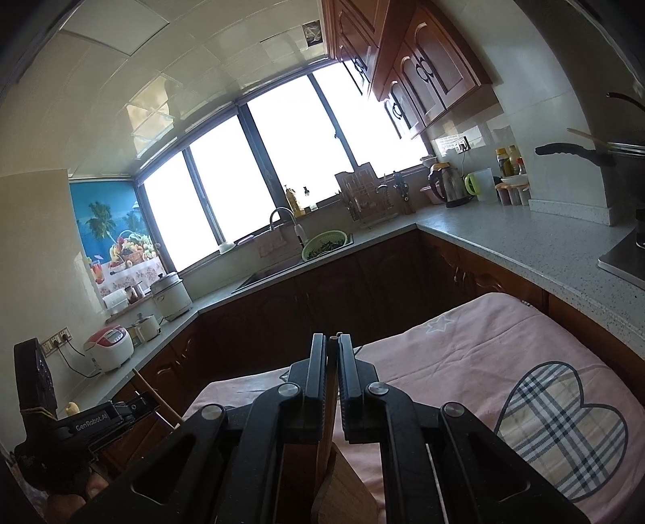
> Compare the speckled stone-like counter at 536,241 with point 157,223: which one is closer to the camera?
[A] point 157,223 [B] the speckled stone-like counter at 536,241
[B]
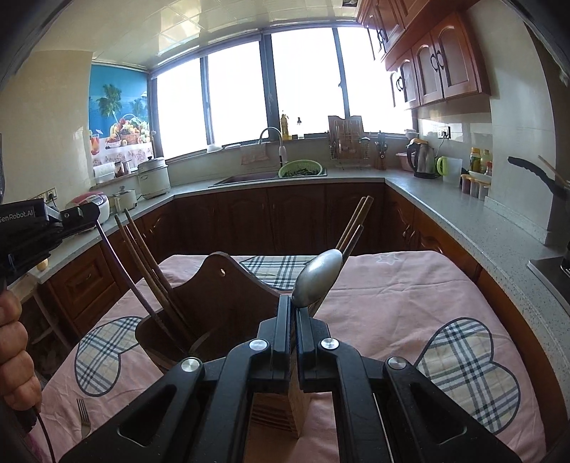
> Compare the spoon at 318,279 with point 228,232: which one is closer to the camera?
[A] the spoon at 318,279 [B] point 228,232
[A]
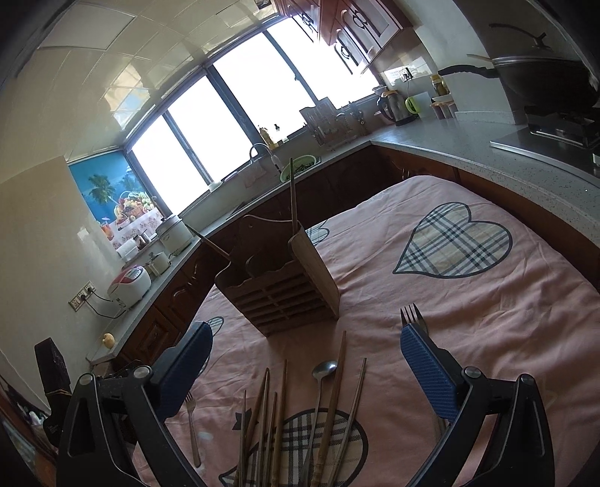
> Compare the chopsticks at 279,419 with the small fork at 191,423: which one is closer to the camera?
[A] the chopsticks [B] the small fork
[A]
